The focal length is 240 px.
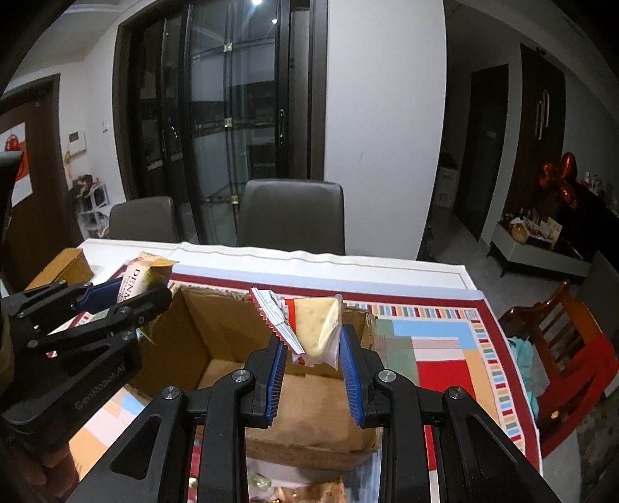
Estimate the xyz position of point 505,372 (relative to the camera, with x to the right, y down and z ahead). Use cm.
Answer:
(35.2, 19.2, 29.6)

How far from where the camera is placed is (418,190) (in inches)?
44.77

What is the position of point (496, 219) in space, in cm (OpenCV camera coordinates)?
(185.4, -47.7, 185.2)

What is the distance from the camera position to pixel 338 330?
122 mm

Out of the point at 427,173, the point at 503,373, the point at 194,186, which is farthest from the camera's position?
the point at 194,186

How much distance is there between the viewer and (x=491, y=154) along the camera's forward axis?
187.7 centimetres

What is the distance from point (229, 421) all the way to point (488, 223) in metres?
2.78

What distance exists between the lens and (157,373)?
20.8 centimetres

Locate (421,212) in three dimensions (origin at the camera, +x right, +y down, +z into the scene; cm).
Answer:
(60.4, -30.0, 120.3)

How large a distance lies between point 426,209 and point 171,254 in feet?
4.01

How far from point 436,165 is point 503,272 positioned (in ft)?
4.71

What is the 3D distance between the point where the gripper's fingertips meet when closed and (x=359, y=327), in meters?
0.14

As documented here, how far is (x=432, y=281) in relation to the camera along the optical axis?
1.705 feet

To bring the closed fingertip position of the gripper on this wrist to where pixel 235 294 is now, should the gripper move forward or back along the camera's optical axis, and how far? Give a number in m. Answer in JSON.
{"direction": "forward", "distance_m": 0.127}

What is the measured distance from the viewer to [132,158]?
133.6cm

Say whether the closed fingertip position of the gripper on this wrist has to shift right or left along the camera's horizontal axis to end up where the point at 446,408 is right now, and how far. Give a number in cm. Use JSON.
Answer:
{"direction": "right", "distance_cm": 4.2}

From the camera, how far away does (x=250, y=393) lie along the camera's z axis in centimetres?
7.1

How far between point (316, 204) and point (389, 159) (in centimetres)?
57.3

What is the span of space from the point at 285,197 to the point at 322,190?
0.13 metres

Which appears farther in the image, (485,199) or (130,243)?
(485,199)

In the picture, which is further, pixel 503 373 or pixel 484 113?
pixel 484 113

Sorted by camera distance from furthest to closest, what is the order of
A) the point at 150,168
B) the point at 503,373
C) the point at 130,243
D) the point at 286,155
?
the point at 150,168, the point at 286,155, the point at 130,243, the point at 503,373

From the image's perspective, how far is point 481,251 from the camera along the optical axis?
2.07 meters

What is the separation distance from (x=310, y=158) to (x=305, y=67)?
0.53 metres

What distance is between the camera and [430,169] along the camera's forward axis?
3.475ft

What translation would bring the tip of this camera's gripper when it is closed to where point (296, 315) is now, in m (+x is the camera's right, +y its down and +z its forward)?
(-0.009, -0.011, -0.008)

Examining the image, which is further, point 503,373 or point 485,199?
point 485,199
